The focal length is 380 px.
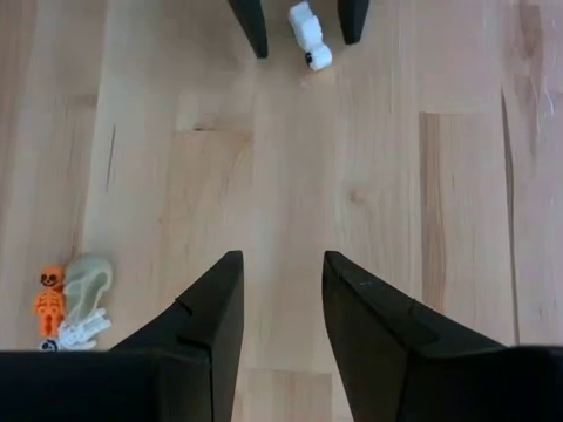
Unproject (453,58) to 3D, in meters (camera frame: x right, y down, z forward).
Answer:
(0.093, -0.083, 0.213)

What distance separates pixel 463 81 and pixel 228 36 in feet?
0.43

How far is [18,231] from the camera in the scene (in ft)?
0.64

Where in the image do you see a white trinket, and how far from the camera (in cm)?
(83, 329), 17.6 cm

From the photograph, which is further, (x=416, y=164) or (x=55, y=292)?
(x=416, y=164)

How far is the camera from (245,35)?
194mm

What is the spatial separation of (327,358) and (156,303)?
90mm

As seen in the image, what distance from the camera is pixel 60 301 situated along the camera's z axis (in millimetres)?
178

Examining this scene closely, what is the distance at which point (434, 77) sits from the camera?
0.693ft

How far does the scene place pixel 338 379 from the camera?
188 millimetres

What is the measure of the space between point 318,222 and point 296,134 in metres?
0.05

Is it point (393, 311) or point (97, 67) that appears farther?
point (97, 67)

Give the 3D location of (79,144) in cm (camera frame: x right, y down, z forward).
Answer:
(-11.2, -3.7, 20.3)

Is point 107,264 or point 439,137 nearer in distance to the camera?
point 107,264

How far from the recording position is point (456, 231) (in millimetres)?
199

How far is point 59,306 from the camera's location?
0.585 feet

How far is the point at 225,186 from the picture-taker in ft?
0.66

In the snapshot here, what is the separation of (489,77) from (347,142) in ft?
0.28
